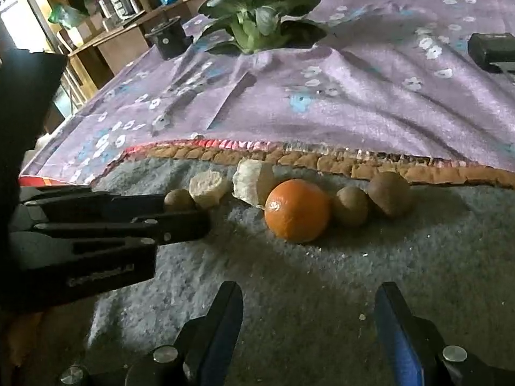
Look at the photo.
The orange is approximately 3 cm in width.
Straight-line distance, the orange at column 296, row 207 to the purple flowered cloth at column 391, row 82: 17 cm.
